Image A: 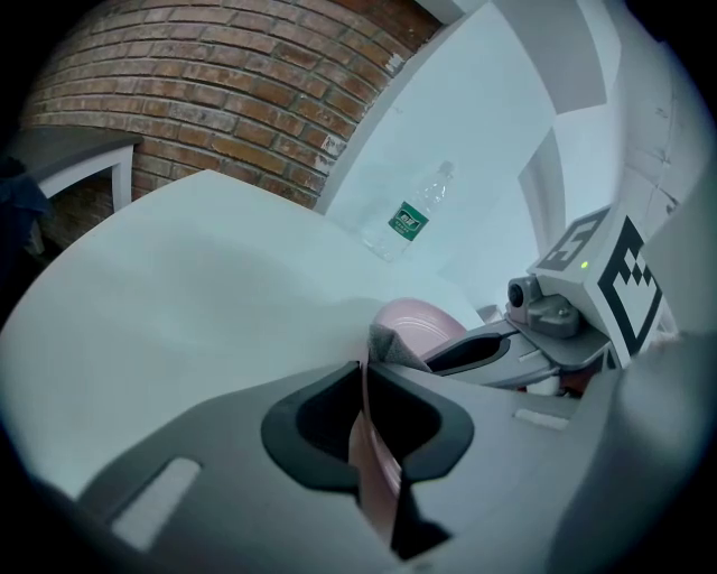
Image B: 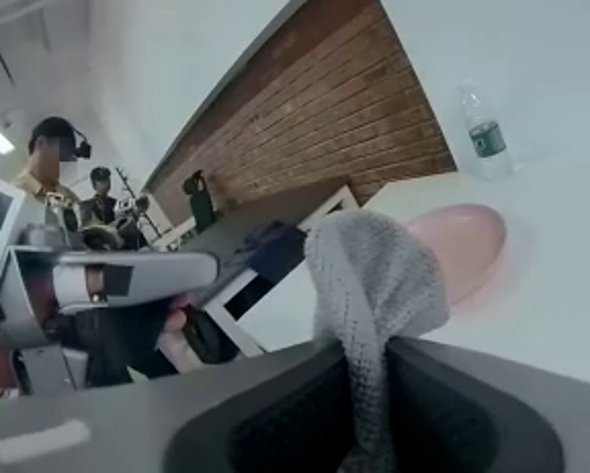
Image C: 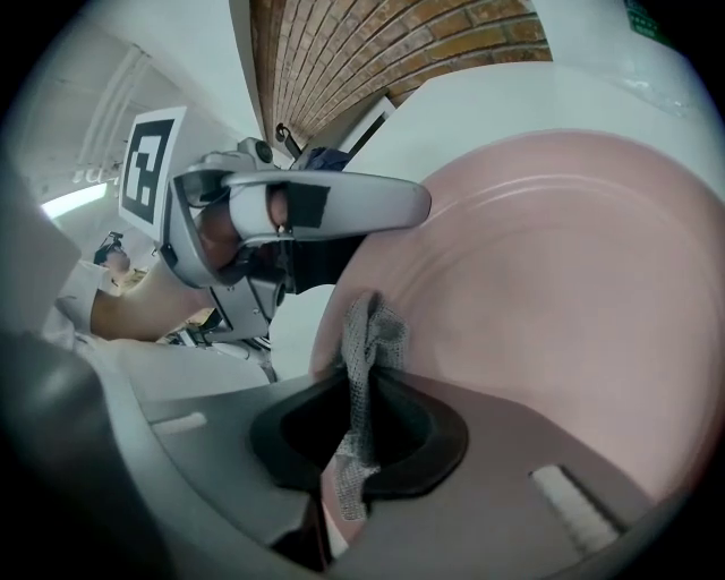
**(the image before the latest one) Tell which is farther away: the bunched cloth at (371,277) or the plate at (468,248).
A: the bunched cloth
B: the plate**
B

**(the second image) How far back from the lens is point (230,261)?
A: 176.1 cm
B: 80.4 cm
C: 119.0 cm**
C

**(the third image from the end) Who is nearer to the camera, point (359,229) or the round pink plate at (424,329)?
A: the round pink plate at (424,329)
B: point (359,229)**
A

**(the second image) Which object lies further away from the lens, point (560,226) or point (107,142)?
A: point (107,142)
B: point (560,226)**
A

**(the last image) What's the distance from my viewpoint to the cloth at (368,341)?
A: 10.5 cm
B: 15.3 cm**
A

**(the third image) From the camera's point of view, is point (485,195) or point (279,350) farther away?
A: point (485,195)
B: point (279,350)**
B

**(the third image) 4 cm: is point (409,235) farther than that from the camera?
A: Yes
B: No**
A

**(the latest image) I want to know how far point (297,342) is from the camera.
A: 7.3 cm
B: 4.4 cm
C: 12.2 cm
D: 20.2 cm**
D

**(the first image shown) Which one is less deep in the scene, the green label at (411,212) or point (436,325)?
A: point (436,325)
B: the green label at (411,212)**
A

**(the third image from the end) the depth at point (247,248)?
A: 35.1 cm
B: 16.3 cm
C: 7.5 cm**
B

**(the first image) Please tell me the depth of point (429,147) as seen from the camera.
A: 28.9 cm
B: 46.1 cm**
A

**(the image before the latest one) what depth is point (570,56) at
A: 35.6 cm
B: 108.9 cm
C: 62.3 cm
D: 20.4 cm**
A

